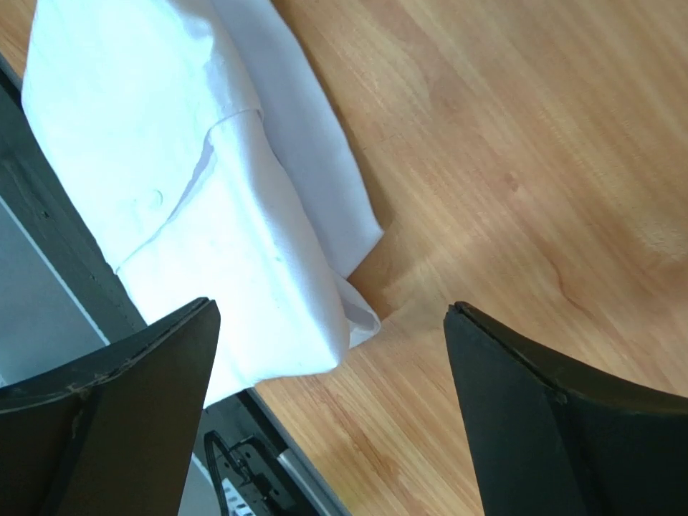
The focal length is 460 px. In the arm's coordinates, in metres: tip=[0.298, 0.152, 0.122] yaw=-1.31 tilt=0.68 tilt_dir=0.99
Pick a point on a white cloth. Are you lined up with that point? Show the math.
White cloth: pixel (230, 228)
Where the gripper would land, going straight down: (435, 216)
Gap right in the picture ≈ -0.111 m
Gap up in the picture ≈ -0.014 m
Picture right, in the arm's axes = (cos(yaw), sin(yaw)) = (cos(-1.31), sin(-1.31)) = (0.258, -0.966)
Picture up, in the arm's axes = (-sin(yaw), cos(yaw)) = (0.966, 0.258)
Move = gap right · picture right + gap up · picture up = -0.111 · (0.258, -0.966) + (-0.014) · (0.966, 0.258) = (-0.042, 0.104) m
Goal = tip + move = (0.298, 0.152) + (-0.042, 0.104) = (0.256, 0.256) m
Distance to move = √((-0.042)² + 0.104²) = 0.112 m
Lined up (within 0.02 m)? 0.112 ≥ 0.02, so no
